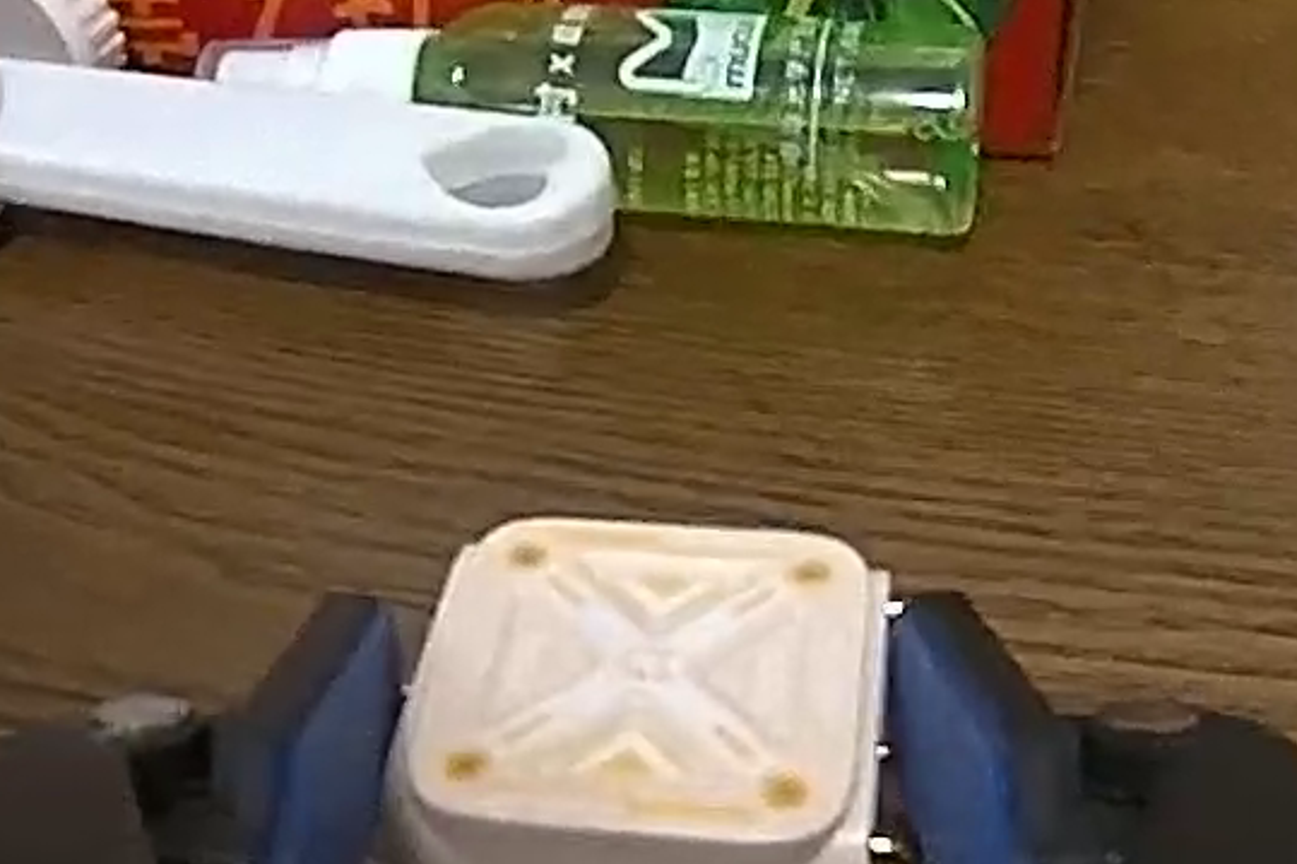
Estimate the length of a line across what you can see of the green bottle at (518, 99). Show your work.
True size ≈ 12.5 cm
Edges: (219, 76), (974, 136)
Size in the image = √((974 − 219)² + (136 − 76)²) = 757 px
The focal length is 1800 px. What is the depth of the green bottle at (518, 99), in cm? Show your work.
Depth = focal length × true size ÷ size in the image = 1800 × 12.5 ÷ 757 = 29.7 cm
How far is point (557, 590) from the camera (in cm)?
14.1
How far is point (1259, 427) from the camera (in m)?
0.237
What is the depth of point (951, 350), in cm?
25.7
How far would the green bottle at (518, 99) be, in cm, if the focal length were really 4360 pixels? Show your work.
Depth = focal length × true size ÷ size in the image = 4360 × 12.5 ÷ 757 = 72.0 cm
